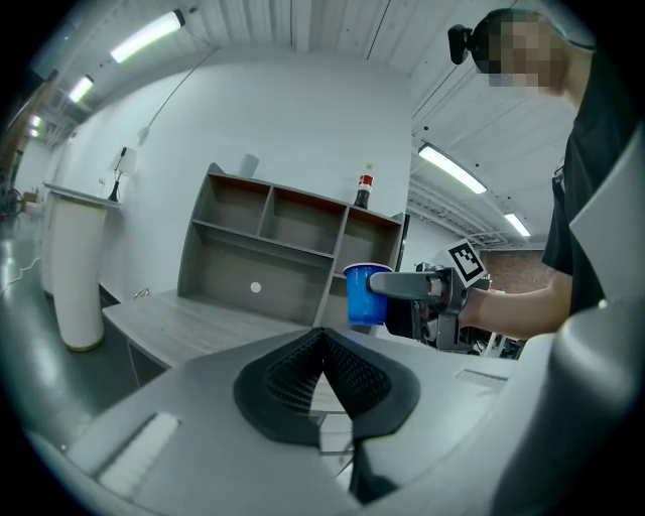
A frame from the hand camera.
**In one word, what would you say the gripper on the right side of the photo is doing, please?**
Holding

**What's the camera's distance to the point at (448, 212)? Round it.**
302 cm

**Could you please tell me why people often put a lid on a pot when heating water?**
A lid keeps the heat in, so the water boils faster.

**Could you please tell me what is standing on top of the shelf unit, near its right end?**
A dark bottle with a red label

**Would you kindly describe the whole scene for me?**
This is a wide-angle view of an indoor room with white walls, a ribbed ceiling and bright strip lights. A grey shelf unit stands on a desk in the middle, with a bottle and a grey cup on top. On the right, a person in a dark shirt is beside a gripper that has hold of a blue cup.

**What's the z-distance of the cup @ (363, 295) from the camera? Round it.**
19 cm

**Next, the distance between the cup @ (363, 295) and the point at (381, 126). Round it.**
109 cm

